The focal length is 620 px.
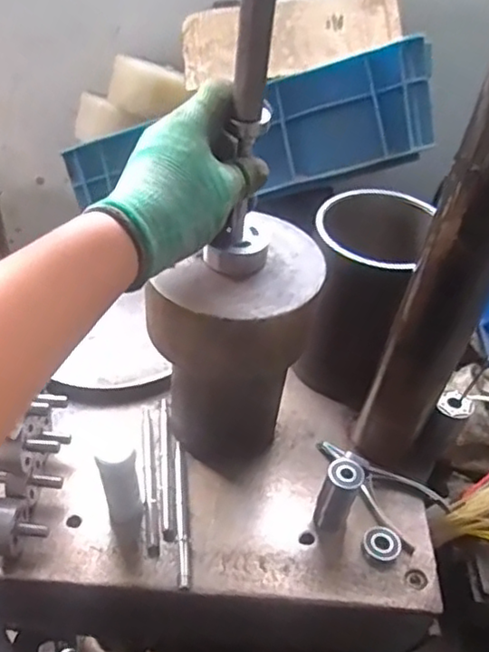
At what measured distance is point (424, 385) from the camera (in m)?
0.585

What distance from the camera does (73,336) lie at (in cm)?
38.4

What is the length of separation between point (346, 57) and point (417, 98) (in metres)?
0.090

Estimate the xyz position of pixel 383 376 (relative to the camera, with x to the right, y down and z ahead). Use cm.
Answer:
(13.0, 5.1, 60.8)

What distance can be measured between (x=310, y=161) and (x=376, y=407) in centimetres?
30.7

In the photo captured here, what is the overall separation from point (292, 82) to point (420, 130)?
15.0 centimetres

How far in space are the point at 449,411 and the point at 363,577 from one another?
0.600 ft

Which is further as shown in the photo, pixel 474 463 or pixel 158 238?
pixel 474 463

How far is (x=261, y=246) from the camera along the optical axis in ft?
1.699

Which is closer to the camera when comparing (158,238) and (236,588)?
(158,238)

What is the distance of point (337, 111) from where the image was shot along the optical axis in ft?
2.461

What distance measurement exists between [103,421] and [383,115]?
1.484 feet

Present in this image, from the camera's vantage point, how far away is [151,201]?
1.314 feet

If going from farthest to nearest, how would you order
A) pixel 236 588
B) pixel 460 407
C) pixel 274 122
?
pixel 274 122 → pixel 460 407 → pixel 236 588

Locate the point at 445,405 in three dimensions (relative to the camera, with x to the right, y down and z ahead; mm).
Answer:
(195, 81, 628)

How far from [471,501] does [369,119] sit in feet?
1.417

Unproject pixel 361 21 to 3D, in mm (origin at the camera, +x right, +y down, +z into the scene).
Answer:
(127, -333, 780)

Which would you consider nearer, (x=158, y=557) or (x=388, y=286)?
(x=158, y=557)

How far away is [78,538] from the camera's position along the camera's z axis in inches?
21.79

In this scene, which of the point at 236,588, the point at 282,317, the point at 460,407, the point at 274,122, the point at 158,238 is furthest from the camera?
the point at 274,122

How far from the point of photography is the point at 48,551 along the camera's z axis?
537 millimetres

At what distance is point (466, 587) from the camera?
0.668 metres

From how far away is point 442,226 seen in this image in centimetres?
49.4
